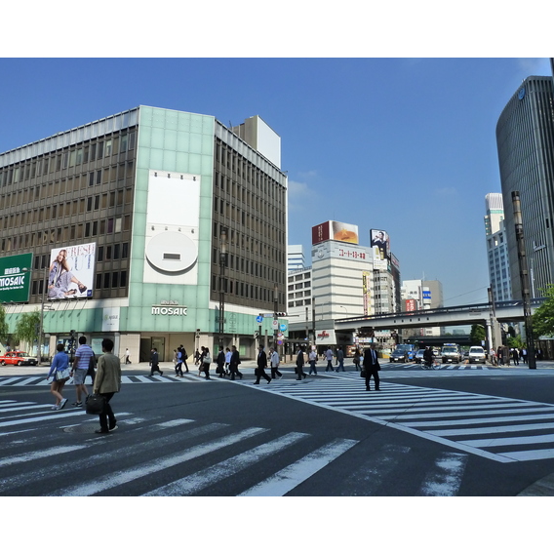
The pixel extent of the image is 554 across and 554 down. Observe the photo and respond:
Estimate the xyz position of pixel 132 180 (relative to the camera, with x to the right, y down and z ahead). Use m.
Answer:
(-15.85, -10.51, 48.73)

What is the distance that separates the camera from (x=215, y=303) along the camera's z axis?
50.5 meters

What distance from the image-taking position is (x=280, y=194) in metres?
67.6

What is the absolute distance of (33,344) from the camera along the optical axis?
5191 cm

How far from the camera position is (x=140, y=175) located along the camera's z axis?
48476 millimetres

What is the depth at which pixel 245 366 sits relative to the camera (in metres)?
43.9

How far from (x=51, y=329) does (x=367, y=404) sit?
1872 inches

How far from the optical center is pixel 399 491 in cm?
479

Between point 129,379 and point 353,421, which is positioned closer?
point 353,421

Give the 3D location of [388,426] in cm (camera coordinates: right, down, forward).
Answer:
(223, 299, 885)

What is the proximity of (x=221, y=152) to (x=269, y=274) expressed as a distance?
17.8 metres

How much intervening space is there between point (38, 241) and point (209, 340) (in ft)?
82.0

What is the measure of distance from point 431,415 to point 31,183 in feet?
197

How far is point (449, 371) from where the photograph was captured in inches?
1211

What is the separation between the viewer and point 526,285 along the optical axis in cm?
2827

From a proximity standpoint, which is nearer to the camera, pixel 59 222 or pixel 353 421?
pixel 353 421

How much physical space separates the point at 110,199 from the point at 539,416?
48.3 metres

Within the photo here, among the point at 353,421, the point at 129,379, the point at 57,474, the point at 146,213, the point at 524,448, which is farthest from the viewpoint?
the point at 146,213

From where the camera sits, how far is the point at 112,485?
497cm

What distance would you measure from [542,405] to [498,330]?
157 feet

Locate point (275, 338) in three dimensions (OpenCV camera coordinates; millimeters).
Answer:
(-122, 5122, 36721)

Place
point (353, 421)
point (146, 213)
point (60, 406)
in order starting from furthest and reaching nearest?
1. point (146, 213)
2. point (60, 406)
3. point (353, 421)

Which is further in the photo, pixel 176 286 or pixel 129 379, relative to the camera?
pixel 176 286
